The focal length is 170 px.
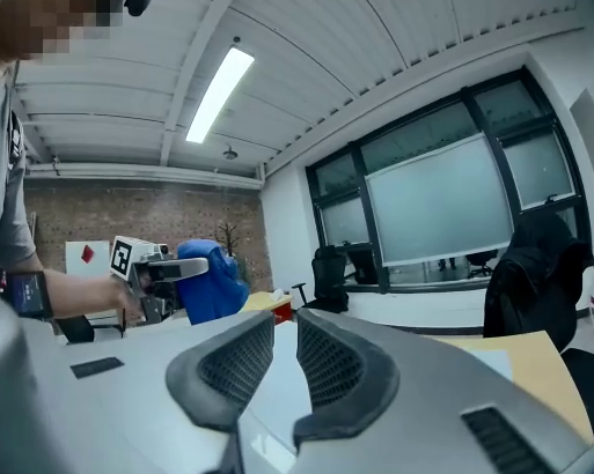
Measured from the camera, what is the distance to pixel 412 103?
5.151 ft

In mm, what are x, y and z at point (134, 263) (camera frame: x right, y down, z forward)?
(-255, 46, 215)

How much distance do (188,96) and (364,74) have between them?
6.392ft

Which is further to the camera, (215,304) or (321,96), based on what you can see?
(321,96)

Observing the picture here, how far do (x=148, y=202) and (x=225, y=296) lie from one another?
9.543 ft

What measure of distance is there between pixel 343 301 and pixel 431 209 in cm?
151.2

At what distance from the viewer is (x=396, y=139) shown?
202.9 cm

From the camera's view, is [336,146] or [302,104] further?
[336,146]

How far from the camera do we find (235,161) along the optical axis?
115.24 inches

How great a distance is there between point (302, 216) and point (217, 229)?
4.938ft

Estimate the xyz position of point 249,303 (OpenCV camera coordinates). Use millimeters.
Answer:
(-459, 659, 1638)

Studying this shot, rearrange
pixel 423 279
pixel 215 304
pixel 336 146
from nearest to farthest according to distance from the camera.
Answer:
pixel 215 304 < pixel 423 279 < pixel 336 146

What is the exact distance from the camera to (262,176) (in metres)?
3.213

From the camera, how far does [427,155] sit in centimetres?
174.4

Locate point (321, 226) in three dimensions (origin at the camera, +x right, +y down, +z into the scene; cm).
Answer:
(41.0, -18.3, 293.4)

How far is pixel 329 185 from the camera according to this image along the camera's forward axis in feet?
9.527

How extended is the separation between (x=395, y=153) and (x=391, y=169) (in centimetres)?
25.7

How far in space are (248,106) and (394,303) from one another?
9.596 feet

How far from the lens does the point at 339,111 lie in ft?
6.662

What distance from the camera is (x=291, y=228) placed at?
3.035 metres

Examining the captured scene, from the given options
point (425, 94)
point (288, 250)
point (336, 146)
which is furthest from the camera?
point (288, 250)

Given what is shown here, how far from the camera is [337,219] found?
9.078 ft

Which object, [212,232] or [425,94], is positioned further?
[212,232]
